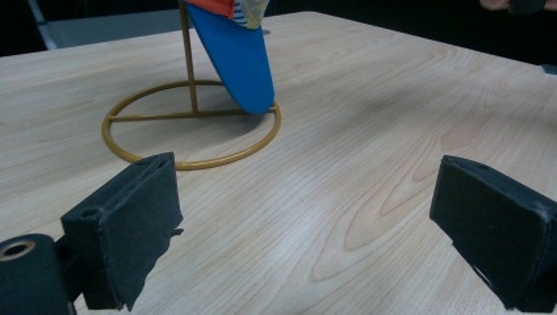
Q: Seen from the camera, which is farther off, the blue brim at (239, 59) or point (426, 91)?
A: point (426, 91)
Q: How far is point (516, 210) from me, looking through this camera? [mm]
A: around 60 millimeters
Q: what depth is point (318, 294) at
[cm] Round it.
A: around 14 centimeters
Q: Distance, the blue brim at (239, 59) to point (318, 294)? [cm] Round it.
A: around 17 centimeters
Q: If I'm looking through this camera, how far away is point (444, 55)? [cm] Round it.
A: around 48 centimeters
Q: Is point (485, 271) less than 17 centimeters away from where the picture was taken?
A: yes
